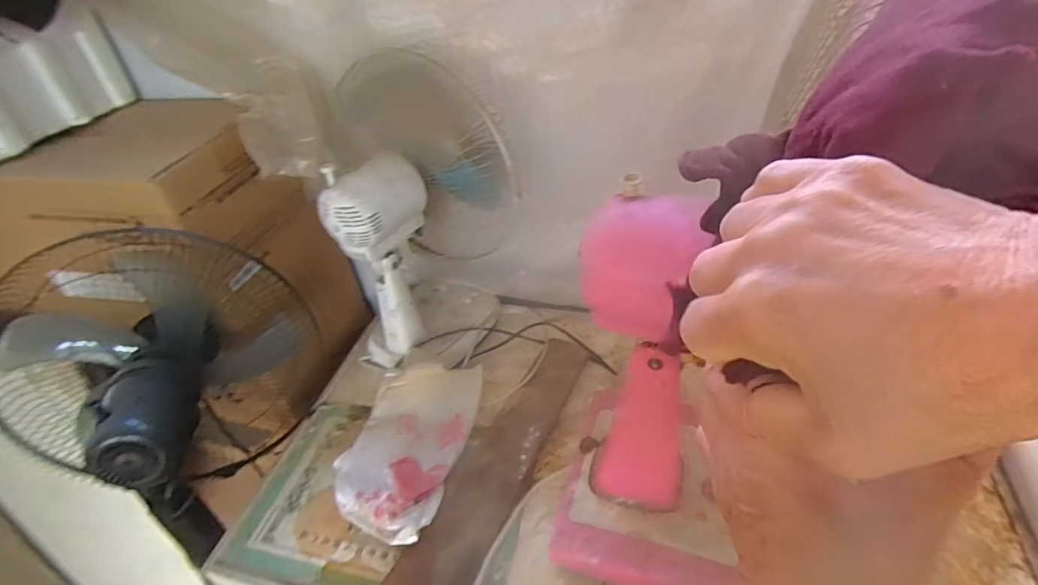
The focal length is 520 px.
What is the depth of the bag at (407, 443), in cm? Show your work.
Edge pixels: (439, 364), (365, 532)
Physical span ≈ 25.8 cm
Span in the image = √((439 − 365)² + (532 − 364)²) = 184 px
Distance from the camera = focal length × physical span ÷ span in the image = 520 × 25.8 ÷ 184 = 72.9 cm
